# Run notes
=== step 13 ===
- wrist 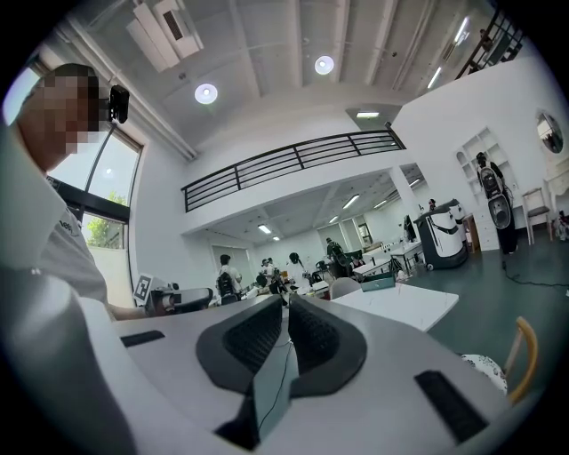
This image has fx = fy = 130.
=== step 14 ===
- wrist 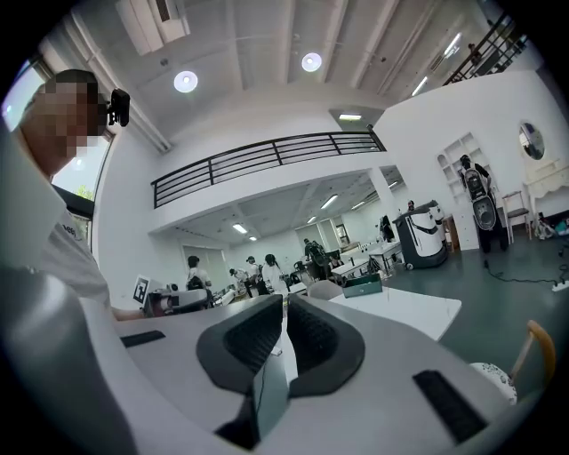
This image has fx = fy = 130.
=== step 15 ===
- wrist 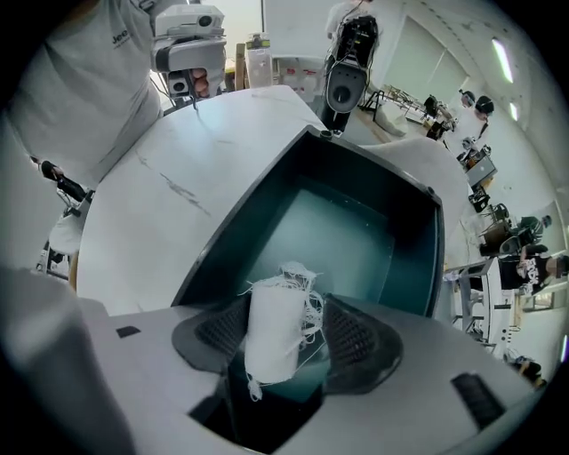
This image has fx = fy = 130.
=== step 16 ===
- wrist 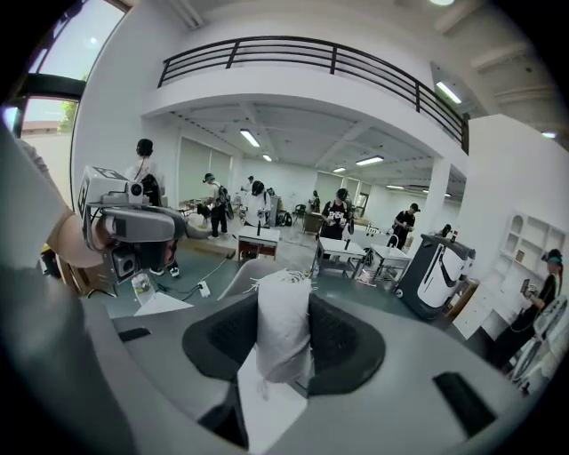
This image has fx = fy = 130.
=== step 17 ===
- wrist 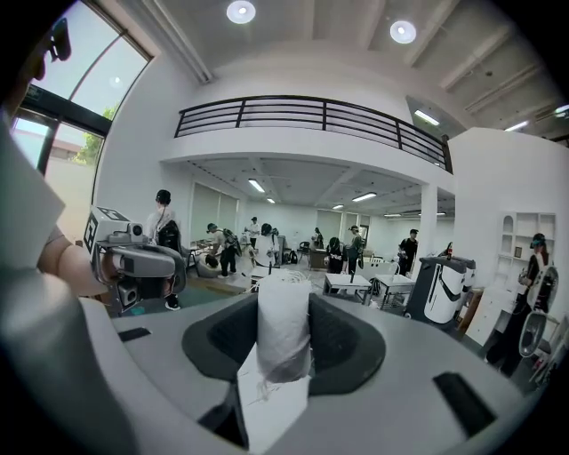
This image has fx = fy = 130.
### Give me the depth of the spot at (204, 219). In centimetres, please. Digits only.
396

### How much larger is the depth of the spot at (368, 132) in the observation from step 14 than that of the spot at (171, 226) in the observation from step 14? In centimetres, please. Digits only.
88

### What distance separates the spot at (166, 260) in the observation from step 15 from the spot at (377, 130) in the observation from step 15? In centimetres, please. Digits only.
298

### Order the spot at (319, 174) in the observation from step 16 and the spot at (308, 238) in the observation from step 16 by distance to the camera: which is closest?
spot at (308, 238) in the observation from step 16

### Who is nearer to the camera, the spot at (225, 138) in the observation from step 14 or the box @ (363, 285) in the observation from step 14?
box @ (363, 285) in the observation from step 14

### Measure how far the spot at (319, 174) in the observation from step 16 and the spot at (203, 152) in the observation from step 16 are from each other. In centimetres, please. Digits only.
451

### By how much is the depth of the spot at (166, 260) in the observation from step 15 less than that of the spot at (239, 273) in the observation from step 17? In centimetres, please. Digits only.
346

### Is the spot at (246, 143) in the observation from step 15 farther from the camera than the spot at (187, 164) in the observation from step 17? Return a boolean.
false

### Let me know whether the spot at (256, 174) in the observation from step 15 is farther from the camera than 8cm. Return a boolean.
true

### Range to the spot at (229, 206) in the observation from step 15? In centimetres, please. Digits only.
16

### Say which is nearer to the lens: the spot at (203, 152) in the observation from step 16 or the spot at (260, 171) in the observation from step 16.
spot at (203, 152) in the observation from step 16

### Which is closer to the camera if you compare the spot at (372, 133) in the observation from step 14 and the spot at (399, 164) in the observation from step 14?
spot at (399, 164) in the observation from step 14

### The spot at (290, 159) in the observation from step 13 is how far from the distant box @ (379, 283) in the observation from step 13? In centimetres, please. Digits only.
298

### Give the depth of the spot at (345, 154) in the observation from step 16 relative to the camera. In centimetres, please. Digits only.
354

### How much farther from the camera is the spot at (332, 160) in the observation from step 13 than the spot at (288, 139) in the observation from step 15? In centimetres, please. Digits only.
268

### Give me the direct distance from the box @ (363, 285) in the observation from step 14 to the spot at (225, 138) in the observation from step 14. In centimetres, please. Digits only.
386

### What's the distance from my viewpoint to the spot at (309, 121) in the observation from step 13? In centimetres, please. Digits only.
317

